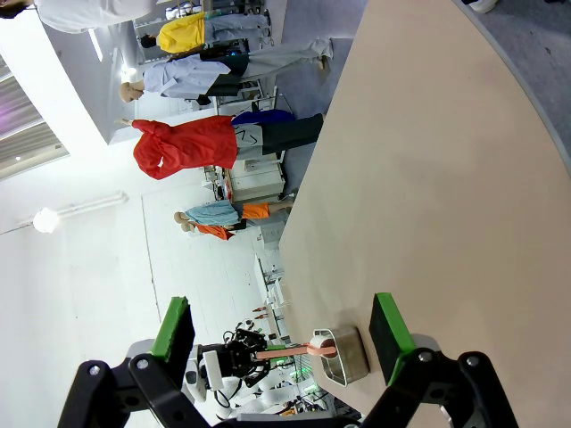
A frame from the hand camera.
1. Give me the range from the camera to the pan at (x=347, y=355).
Maybe 22.7 in.
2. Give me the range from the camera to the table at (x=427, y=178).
Maybe 12.6 in.
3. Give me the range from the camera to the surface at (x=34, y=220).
Maybe 154.5 in.
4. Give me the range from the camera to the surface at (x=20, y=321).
Maybe 141.9 in.
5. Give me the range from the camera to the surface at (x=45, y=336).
Maybe 145.5 in.
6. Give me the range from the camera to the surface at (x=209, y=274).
Maybe 187.8 in.
